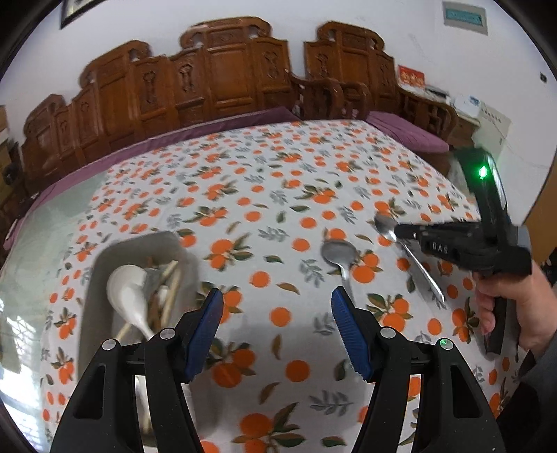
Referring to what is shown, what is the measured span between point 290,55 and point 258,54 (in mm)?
208

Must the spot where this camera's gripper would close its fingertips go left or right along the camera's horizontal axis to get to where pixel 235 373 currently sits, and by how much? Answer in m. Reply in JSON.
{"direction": "left", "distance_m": 0.038}

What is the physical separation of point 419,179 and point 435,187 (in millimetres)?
40

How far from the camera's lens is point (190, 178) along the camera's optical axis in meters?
0.38

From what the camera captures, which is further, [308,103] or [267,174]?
[308,103]

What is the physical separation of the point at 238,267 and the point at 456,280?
0.29 metres

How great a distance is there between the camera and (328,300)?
0.21 meters

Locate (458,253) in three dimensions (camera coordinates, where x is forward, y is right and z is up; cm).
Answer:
(13.7, 15.7, -1.4)

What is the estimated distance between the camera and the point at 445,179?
382 millimetres

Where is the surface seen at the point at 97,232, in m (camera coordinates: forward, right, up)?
(0.294, -0.335, 0.009)

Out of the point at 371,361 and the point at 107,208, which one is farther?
the point at 107,208

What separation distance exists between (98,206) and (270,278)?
1.402ft

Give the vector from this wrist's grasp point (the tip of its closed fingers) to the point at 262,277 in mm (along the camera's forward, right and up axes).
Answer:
(102, -17, -10)

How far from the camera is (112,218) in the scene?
0.32 meters

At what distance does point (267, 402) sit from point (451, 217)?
0.40 meters

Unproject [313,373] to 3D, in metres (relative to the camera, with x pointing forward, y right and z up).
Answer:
(0.161, 0.031, -0.121)

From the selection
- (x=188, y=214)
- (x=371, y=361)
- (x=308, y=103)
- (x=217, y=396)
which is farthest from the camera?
(x=308, y=103)

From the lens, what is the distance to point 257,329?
19.2 centimetres

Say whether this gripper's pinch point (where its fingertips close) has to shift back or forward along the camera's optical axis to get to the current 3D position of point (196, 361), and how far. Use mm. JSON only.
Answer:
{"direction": "back", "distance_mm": 61}

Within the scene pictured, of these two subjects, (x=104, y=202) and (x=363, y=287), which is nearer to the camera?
(x=363, y=287)

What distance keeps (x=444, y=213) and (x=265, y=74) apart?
1156 mm

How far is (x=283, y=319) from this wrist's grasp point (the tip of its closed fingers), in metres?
0.08

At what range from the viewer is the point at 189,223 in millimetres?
297

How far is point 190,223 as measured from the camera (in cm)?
29.5

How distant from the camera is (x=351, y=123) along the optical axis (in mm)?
605

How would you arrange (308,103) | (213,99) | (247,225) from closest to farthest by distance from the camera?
(247,225)
(308,103)
(213,99)

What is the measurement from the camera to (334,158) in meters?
0.42
